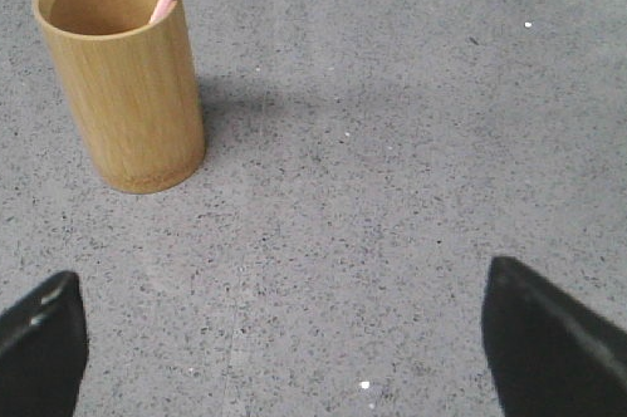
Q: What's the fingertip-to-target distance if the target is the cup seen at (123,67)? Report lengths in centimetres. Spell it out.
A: twenty-four centimetres
